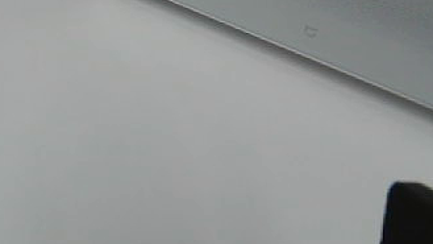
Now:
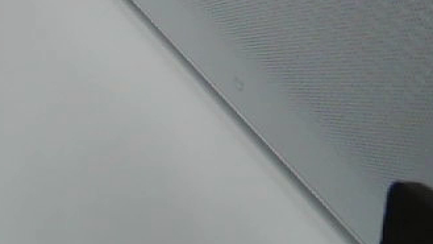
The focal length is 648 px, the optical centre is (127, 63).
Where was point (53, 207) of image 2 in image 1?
[54, 207]
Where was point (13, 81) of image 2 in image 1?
[14, 81]
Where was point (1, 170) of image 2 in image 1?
[3, 170]
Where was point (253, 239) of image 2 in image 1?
[254, 238]
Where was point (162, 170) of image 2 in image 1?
[163, 170]
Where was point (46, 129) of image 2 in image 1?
[47, 130]
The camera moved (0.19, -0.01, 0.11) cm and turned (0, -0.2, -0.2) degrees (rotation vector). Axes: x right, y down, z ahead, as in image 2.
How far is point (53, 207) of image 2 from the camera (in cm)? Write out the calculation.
Same point in image 1: (54, 207)
Lens distortion: small
Corrected for the turn = (54, 207) rotated by (0, 0.2, 0.2) degrees = (56, 207)
Disparity in x = 56 - 53 = 3 px, too small to triangulate
Depth ≈ 40.0 cm
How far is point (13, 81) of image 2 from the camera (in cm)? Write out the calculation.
Same point in image 1: (14, 81)
Lens distortion: small
Corrected for the turn = (14, 81) rotated by (0, 0.2, 0.2) degrees = (16, 81)
Disparity in x = 16 - 13 = 3 px, too small to triangulate
Depth ≈ 46.6 cm
